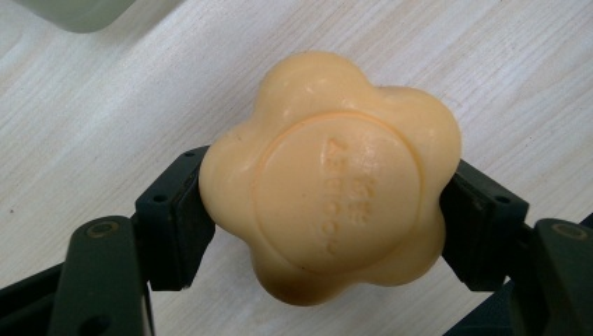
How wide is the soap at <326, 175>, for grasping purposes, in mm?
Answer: 65
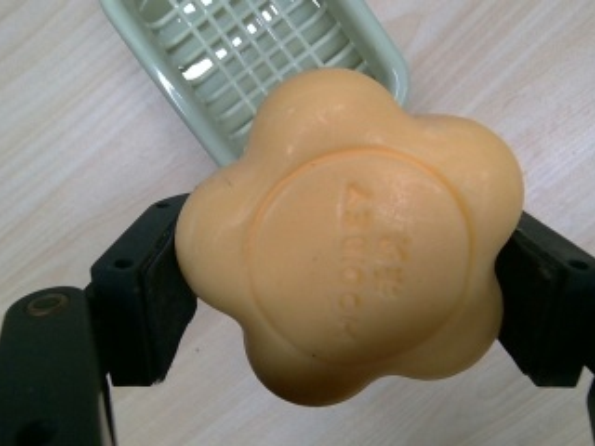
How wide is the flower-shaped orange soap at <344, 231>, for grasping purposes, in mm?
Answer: 66
